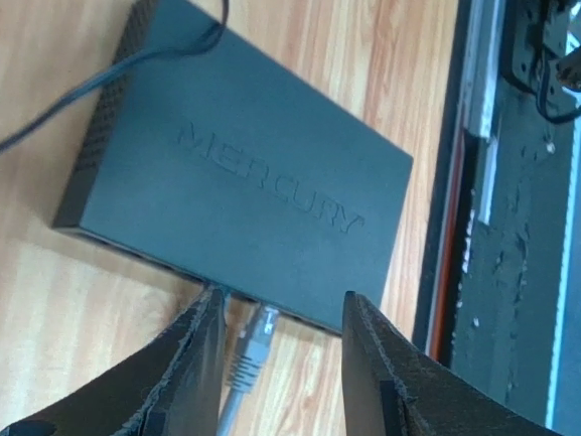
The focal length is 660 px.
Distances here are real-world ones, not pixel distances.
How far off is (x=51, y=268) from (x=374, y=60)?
0.692 feet

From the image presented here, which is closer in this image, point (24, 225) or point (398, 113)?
point (24, 225)

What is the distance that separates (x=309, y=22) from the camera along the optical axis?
1.092ft

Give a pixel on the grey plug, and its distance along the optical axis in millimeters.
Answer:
[251,349], 279 millimeters

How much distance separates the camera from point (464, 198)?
416mm

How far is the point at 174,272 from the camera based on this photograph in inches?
10.49

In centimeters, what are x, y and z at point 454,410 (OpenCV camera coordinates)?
(2.1, 2.4, 8.2)

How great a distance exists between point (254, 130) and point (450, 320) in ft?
0.66

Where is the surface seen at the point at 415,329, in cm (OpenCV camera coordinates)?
(7.2, 6.5, 37.9)

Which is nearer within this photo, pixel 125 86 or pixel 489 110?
pixel 125 86

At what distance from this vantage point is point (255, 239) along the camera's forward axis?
27.1 centimetres

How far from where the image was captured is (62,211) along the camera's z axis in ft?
0.78

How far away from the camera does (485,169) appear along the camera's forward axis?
43.0cm

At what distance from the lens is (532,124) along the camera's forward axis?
465mm

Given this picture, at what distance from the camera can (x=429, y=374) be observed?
0.10 m

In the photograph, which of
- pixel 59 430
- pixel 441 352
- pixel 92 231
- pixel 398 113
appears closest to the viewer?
pixel 59 430

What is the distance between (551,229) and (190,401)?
43.8 centimetres

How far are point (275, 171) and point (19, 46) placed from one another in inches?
4.33
